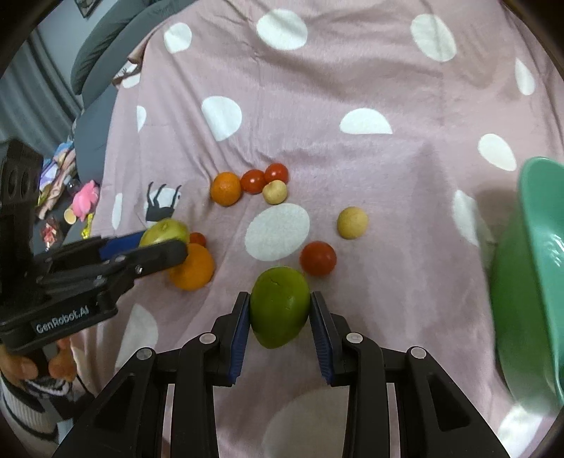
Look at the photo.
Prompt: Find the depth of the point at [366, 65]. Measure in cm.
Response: About 18.6 centimeters from the camera.

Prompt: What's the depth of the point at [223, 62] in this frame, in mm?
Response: I'd estimate 230 millimeters.

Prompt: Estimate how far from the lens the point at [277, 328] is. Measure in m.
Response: Estimated at 0.100 meters.

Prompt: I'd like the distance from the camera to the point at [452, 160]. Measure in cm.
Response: About 16.8 centimeters.

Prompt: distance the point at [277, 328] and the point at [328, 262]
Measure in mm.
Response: I'd say 73 millimeters.

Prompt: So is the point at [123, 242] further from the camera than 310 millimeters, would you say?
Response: No.

